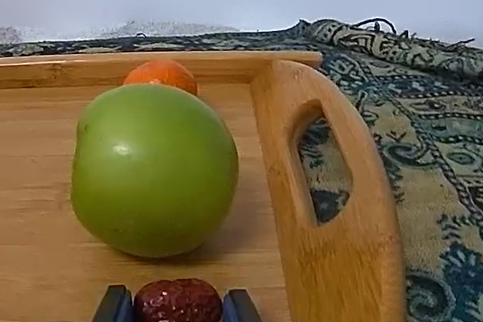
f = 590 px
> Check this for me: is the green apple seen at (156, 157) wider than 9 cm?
No
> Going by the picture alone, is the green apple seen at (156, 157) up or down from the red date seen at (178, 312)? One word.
Up
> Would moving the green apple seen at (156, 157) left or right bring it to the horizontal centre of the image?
Right
